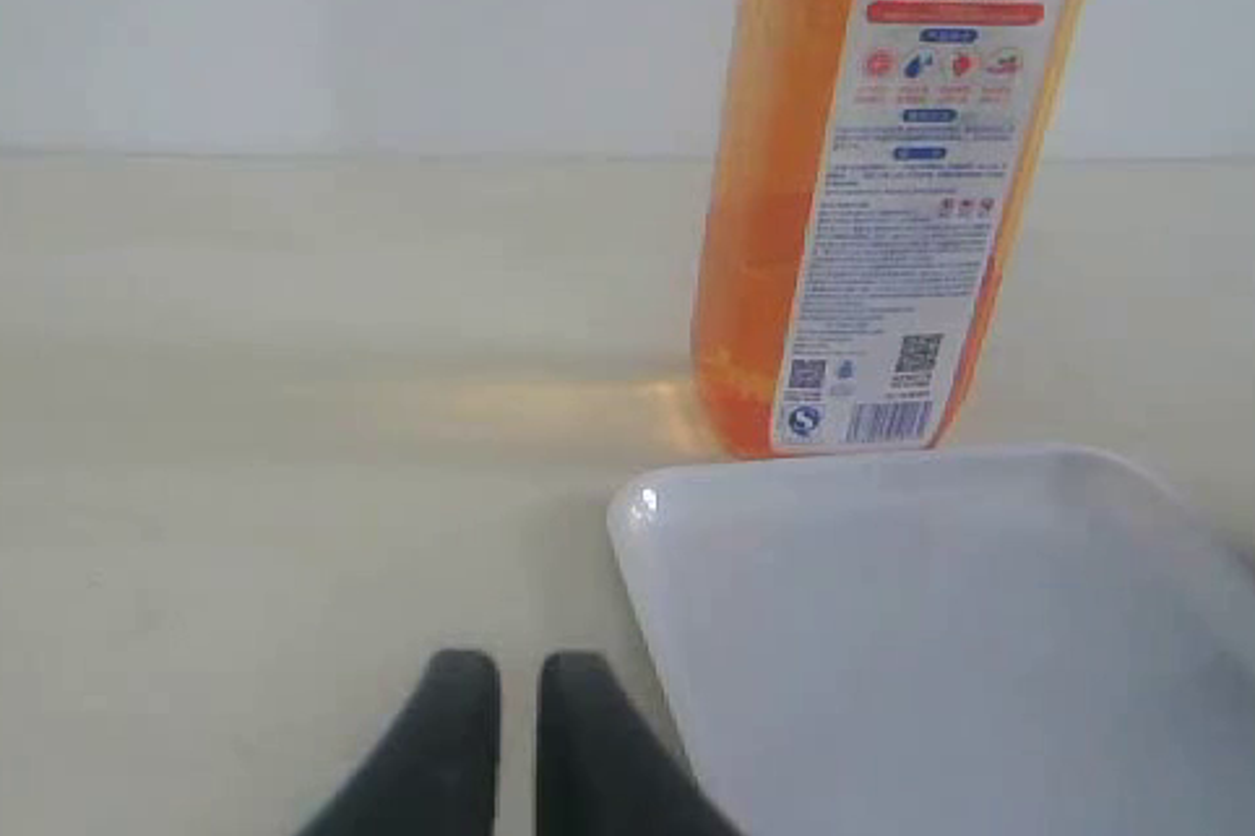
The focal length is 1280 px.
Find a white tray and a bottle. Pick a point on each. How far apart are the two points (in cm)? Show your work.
White tray: pixel (980, 686), depth ~ 36.9 cm
Bottle: pixel (904, 22), depth ~ 33.3 cm
Offset across the image ~ 18.1 cm
Depth offset = 36.9 - 33.3 = 3.6 cm
Total distance = sqrt(offset across the image**2 + depth offset**2) = sqrt(18.1**2 + 3.6**2) = 18.5 cm
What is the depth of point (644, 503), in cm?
42.7
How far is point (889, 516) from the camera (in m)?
0.432
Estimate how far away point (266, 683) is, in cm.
35.7
